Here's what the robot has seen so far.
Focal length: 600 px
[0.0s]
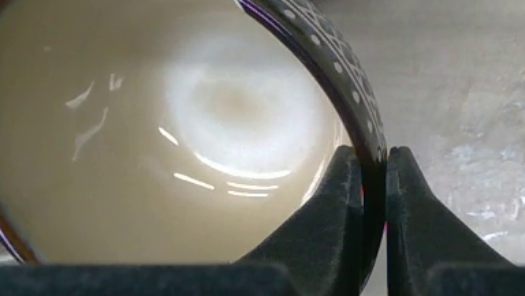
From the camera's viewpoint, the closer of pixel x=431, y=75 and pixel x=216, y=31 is pixel x=216, y=31.
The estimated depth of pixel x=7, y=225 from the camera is 179 mm.
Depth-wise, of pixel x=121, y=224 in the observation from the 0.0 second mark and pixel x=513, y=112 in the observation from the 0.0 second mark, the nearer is pixel x=121, y=224 in the observation from the 0.0 second mark.
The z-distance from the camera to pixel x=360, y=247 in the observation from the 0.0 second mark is 85 mm.
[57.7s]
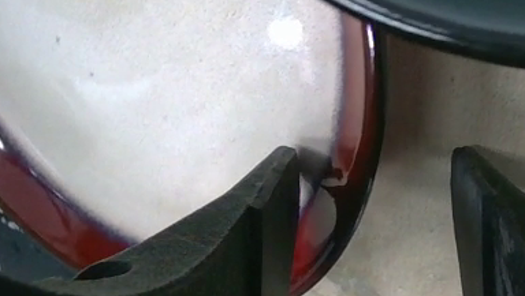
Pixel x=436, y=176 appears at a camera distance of 156 mm.
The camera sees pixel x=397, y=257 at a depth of 178 mm.
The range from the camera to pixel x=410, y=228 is 170 mm.
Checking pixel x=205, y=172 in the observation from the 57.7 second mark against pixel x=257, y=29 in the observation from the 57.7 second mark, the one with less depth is pixel x=257, y=29 in the observation from the 57.7 second mark.
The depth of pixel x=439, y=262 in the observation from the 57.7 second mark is 169 mm.
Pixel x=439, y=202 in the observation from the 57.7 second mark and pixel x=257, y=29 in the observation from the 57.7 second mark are 68 mm apart.
